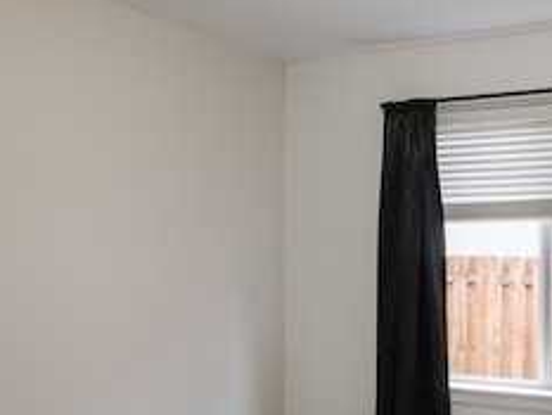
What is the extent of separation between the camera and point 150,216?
3793 millimetres

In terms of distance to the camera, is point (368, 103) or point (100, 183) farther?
point (368, 103)

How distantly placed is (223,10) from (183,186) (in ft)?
2.82

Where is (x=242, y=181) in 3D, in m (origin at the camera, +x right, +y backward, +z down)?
(-0.16, -4.39, -0.14)

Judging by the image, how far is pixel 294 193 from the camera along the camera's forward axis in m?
4.65

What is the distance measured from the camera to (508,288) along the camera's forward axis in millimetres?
4032

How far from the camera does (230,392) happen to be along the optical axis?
4.22 meters

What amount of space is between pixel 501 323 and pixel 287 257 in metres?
1.31

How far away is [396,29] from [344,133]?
28.5 inches

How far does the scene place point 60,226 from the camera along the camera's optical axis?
11.0 ft

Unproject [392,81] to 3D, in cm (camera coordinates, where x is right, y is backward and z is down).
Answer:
(64, -432, -68)

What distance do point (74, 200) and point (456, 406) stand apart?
2.16m

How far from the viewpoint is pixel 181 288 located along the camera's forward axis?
3952 mm

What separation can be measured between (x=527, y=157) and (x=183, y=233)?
1.75 metres

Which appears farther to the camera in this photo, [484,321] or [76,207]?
[484,321]

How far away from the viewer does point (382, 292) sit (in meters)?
4.15

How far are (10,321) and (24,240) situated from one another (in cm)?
31

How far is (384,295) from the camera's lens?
414cm

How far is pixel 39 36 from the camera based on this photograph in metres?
3.33

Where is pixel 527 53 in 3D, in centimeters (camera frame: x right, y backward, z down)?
(126, -389, -77)
